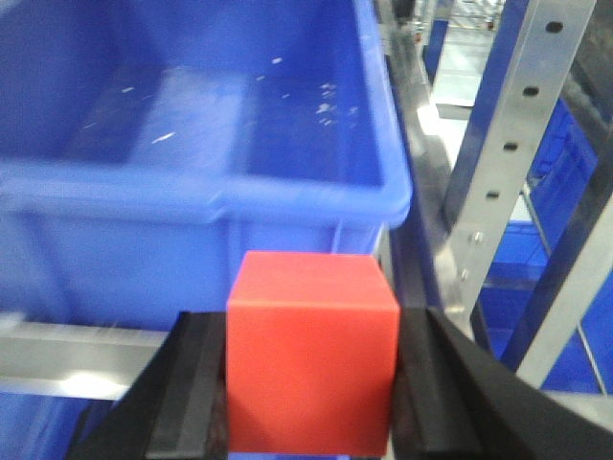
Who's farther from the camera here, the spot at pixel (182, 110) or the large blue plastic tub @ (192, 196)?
The more distant is the spot at pixel (182, 110).
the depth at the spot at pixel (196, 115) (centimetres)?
The spot at pixel (196, 115) sits about 61.1 centimetres away.
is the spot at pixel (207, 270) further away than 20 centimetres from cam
Yes.
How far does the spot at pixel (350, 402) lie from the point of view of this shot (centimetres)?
Its depth is about 10.1 centimetres.
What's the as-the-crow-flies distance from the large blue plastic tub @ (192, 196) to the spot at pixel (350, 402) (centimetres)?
Somewhere around 19.4 centimetres.
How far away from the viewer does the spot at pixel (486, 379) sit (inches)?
About 3.4 inches from the camera.
